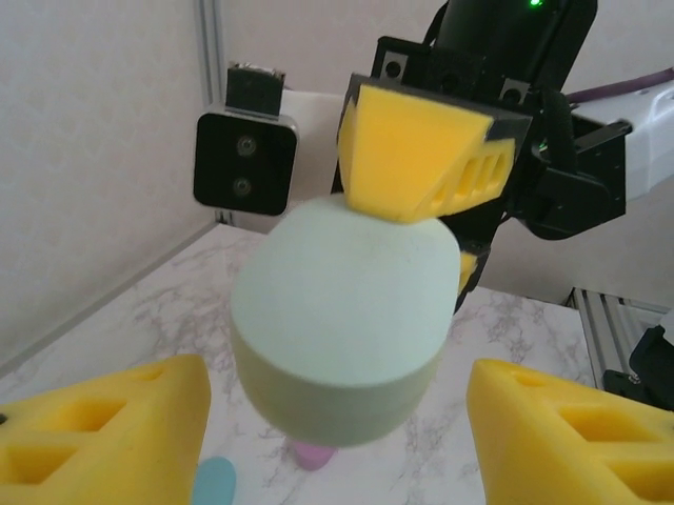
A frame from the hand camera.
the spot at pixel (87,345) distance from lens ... 55.9 centimeters.
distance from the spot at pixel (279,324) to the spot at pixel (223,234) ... 81.0 centimeters.
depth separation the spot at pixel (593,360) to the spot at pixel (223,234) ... 25.5 centimeters.
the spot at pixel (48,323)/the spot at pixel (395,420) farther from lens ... The spot at pixel (48,323).
